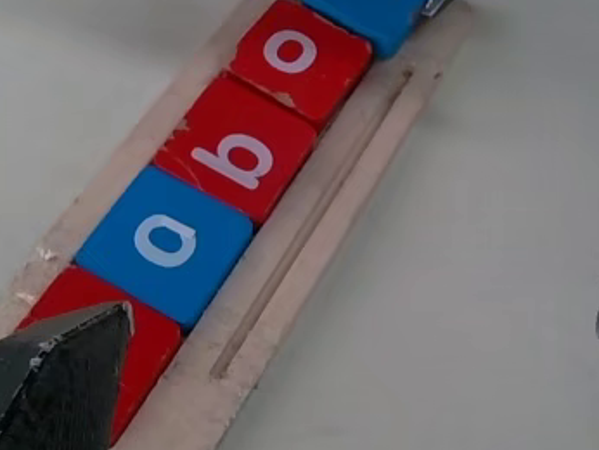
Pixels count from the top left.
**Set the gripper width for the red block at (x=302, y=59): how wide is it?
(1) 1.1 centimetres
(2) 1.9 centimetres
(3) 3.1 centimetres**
3

